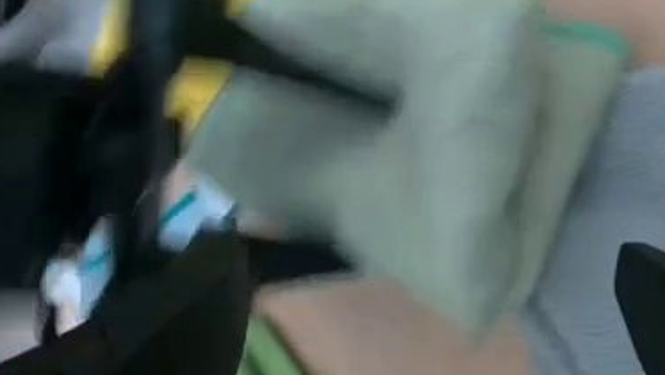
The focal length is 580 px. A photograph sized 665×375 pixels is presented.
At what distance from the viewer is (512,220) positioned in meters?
0.183

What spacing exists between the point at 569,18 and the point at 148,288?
6.81 inches

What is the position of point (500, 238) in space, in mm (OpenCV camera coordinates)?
(53, 16, 180)

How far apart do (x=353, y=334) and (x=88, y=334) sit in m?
0.218

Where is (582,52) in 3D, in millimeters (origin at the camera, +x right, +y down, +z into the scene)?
(82, -44, 183)

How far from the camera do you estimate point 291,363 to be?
1.005 feet

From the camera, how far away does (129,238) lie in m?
0.203

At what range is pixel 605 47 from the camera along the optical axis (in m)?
0.181

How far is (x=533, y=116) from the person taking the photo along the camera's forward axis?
176 millimetres

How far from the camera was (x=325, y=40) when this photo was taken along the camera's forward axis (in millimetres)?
206

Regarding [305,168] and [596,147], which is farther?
[305,168]

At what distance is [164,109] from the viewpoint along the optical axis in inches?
7.69

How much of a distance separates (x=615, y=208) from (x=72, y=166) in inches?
6.90

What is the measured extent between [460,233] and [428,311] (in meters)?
0.076

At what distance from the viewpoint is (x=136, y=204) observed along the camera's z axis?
0.658 feet

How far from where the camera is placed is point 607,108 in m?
0.184

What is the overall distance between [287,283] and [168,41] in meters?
0.096

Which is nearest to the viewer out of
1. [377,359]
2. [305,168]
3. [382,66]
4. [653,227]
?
[653,227]

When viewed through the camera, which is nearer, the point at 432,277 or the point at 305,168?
the point at 432,277

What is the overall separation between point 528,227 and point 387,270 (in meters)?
0.052

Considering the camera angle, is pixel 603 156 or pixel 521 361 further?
pixel 521 361

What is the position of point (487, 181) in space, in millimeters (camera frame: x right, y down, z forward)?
(48, -2, 175)

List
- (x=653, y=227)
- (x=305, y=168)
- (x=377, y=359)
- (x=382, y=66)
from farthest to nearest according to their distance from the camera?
(x=377, y=359)
(x=305, y=168)
(x=382, y=66)
(x=653, y=227)
